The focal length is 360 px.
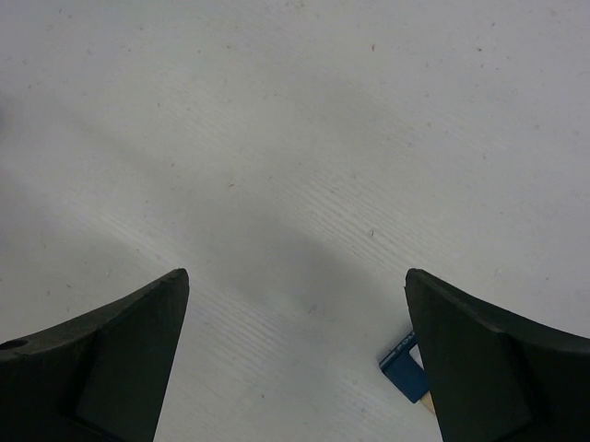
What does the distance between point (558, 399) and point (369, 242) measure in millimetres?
183

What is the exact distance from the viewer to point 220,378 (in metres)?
0.245

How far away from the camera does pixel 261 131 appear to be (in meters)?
0.249

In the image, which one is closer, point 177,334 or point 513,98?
point 177,334

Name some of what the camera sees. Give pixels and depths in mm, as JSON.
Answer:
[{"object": "tower", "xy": [406, 369], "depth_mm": 227}]

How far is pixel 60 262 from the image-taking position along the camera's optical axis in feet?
0.826

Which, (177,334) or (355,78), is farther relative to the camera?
(355,78)

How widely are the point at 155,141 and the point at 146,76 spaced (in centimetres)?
4.7

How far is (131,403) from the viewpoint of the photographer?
98 mm

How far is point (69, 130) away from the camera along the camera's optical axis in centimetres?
25.6

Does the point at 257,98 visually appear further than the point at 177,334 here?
Yes

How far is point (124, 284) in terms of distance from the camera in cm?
24.9

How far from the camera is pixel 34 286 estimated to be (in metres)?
0.252

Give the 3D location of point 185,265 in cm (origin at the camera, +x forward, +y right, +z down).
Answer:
(24.8, -8.0, 2.7)

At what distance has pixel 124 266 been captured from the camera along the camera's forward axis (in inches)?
9.83

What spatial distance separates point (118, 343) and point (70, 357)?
0.020 metres

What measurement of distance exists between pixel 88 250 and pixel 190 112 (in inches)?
4.70

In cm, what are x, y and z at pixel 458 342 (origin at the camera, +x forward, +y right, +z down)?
(10.0, 4.3, 3.2)
